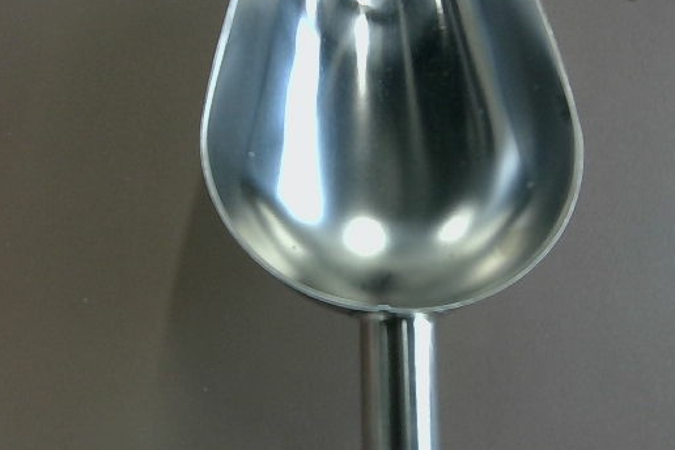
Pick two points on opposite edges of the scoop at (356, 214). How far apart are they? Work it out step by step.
Real size: about 9.0 cm
Endpoints: (220, 214), (569, 214)
Size in pixels = 569 - 220 = 349 px
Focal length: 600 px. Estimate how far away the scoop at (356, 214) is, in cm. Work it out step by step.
Distance = focal length * real size / size in pixels = 600 * 9.0 / 349 = 15.5 cm
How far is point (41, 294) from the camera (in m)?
0.222
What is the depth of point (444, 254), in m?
0.153
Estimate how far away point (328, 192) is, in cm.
16.3
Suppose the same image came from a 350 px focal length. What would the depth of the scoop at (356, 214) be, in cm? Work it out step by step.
Distance = focal length * real size / size in pixels = 350 * 9.0 / 349 = 9.0 cm
